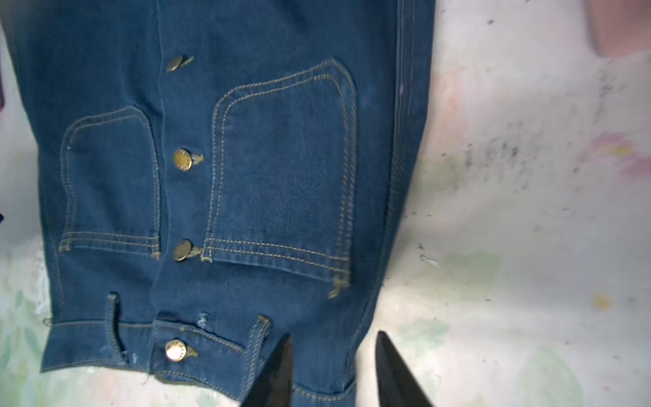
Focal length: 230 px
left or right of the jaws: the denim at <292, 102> Left
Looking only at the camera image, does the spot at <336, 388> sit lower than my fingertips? Yes
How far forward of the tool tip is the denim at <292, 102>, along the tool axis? About 9.9 cm
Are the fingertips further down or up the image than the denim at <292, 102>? Down
